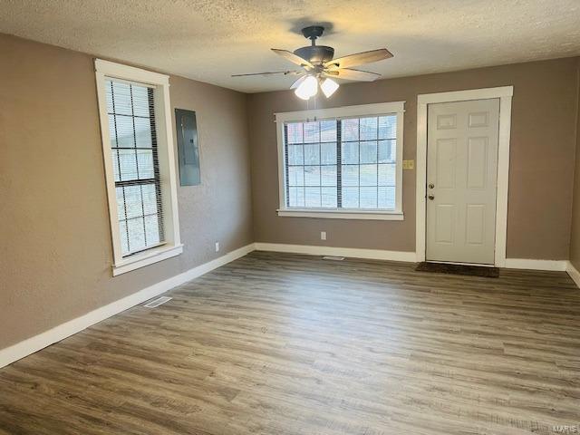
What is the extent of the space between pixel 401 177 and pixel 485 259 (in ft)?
4.76

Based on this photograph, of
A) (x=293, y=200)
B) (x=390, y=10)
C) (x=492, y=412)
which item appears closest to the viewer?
(x=492, y=412)

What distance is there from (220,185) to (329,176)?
1557 millimetres

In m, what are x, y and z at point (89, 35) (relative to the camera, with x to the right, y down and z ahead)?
(-1.53, -1.38, 3.09)

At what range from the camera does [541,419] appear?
2172 millimetres

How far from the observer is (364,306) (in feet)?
12.7

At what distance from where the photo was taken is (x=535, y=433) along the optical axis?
2.06m

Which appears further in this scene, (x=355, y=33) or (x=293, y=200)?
(x=293, y=200)

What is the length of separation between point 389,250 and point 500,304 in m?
1.89

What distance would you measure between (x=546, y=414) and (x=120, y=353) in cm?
283

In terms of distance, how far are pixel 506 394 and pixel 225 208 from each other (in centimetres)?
405

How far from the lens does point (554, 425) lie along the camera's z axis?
2115 millimetres

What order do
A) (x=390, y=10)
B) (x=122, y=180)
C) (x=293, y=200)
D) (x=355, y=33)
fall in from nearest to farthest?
1. (x=390, y=10)
2. (x=355, y=33)
3. (x=122, y=180)
4. (x=293, y=200)

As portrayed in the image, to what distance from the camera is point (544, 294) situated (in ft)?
13.2

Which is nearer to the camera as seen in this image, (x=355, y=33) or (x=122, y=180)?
(x=355, y=33)

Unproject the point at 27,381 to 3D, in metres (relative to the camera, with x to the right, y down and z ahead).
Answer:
(-1.76, 1.11, 2.73)

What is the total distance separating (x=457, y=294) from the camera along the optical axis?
4.11 m

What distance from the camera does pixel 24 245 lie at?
123 inches

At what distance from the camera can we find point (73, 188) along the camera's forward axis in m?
3.50

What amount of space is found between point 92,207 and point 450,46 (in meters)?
3.57

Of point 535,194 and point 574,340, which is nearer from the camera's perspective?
point 574,340

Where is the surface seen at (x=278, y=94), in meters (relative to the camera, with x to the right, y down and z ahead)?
(-0.16, -1.78, 5.88)

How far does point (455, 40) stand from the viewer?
11.5 feet
